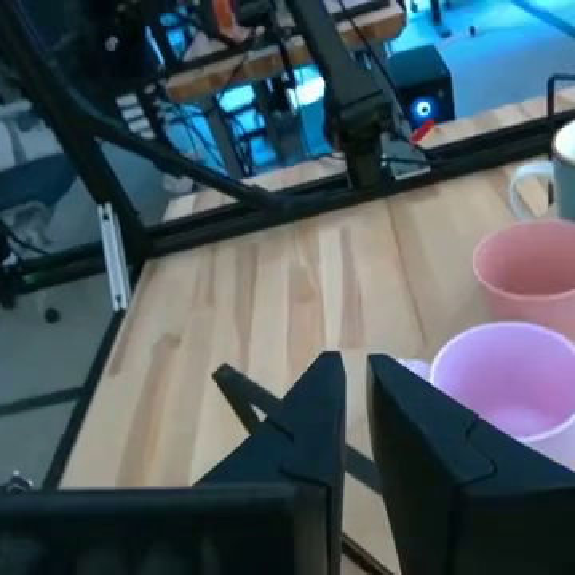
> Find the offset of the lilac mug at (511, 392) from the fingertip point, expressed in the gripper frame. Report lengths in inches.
4.8 in to the right / 5.4 in down / 8.3 in forward
